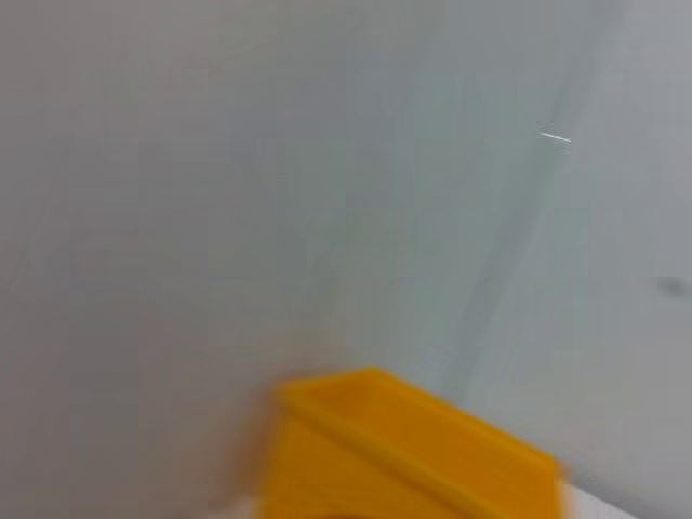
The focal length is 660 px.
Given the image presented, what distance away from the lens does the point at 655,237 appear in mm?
753

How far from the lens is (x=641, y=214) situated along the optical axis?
75.9 centimetres

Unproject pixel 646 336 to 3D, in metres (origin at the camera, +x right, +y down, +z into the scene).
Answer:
(0.351, 0.085, 0.760)

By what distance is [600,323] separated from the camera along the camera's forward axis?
0.785m

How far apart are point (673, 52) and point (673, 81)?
3.1cm

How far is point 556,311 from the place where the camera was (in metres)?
0.806

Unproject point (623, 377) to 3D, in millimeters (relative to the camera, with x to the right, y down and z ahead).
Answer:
(331, 135, 773)

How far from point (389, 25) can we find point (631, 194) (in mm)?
438

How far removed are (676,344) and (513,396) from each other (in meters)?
0.196

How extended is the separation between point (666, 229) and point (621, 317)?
0.111 metres

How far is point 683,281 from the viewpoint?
0.740 metres

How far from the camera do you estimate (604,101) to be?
0.764m

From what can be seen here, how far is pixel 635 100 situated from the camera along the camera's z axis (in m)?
0.745

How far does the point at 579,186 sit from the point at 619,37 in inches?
6.75

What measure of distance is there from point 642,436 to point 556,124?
371 mm

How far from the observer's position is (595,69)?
0.755 metres

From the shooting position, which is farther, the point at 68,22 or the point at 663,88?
the point at 663,88

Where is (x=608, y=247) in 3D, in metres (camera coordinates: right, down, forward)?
(0.316, -0.018, 0.778)

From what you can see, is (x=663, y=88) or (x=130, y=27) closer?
(x=130, y=27)

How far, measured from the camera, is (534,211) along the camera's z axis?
0.796 metres
